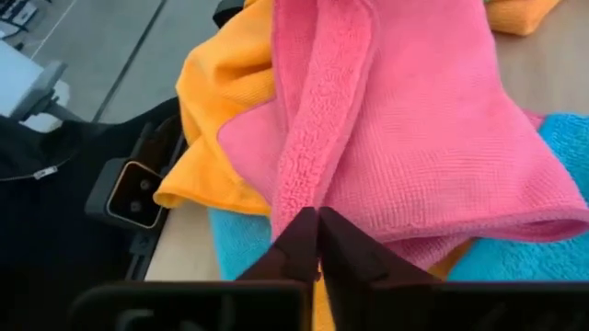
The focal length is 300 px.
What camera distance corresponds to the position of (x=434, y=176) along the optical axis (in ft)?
0.38

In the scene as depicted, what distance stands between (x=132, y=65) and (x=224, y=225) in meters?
2.42

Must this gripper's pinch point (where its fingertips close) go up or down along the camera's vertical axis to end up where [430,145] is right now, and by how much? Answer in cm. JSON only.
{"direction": "up", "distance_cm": 2.8}

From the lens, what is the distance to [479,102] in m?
0.14

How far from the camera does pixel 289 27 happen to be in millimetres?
192

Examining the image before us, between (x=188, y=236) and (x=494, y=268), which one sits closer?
(x=494, y=268)

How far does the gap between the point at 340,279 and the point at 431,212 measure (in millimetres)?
50

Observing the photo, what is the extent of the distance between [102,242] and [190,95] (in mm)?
155

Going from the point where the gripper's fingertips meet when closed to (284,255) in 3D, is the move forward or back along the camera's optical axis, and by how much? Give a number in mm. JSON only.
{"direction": "back", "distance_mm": 40}

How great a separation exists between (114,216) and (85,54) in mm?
3081

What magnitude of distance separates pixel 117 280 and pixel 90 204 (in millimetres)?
71

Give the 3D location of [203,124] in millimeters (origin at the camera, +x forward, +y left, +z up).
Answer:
(237, 69, 34)

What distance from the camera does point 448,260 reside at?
0.13m

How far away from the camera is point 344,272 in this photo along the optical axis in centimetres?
7.6

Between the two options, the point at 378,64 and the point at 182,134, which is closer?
the point at 378,64

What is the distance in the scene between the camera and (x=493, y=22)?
0.21 meters

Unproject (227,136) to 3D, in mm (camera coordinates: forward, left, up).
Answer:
(192, 41, 20)

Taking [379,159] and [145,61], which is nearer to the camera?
[379,159]

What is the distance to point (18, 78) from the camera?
2.08 meters

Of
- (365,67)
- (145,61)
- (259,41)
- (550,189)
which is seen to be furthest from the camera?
(145,61)

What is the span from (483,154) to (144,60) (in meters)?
2.46

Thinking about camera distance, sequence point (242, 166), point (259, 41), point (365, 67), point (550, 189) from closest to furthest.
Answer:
point (550, 189) → point (365, 67) → point (242, 166) → point (259, 41)

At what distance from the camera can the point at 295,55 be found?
0.19 m

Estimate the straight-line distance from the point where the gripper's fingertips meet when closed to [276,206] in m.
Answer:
0.02

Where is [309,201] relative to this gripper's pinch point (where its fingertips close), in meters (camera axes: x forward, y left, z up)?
(0.006, 0.004, 0.006)

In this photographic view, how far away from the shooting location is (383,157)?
0.405 ft

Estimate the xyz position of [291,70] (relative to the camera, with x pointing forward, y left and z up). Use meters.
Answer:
(0.184, 0.000, 0.060)
